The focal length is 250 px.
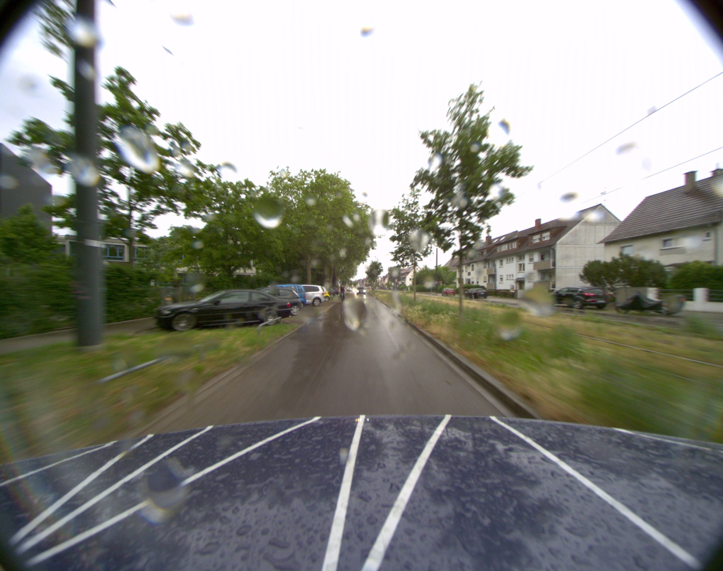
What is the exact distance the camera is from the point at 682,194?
2264 cm

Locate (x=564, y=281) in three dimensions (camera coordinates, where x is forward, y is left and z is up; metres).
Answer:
(32.21, -25.59, 0.92)

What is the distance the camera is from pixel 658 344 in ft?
24.0

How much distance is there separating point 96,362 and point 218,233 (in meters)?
13.8

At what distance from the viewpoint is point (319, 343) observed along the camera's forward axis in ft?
24.9

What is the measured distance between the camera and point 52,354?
5.37 meters

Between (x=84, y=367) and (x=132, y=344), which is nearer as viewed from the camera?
(x=84, y=367)

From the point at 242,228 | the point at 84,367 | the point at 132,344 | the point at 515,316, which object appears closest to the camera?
the point at 84,367

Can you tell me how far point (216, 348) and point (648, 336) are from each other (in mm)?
13248

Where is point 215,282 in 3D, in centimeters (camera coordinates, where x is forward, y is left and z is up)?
(1624, 945, 35)

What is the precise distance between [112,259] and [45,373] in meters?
52.3

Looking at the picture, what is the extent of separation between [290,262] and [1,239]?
26362 millimetres

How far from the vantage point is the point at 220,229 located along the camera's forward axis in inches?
618

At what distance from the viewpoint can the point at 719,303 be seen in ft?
47.8

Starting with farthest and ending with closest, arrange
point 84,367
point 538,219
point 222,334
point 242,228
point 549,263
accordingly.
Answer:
point 538,219
point 549,263
point 242,228
point 222,334
point 84,367

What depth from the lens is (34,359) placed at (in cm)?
506

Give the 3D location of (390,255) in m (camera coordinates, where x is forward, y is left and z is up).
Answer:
(14.42, -1.55, 1.87)

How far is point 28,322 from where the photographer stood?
695cm

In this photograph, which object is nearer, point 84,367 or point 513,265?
point 84,367

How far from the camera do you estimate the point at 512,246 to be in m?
42.8

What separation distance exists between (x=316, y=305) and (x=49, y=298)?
13.0 m

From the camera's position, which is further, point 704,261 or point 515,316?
point 704,261

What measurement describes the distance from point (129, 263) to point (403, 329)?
1261 centimetres
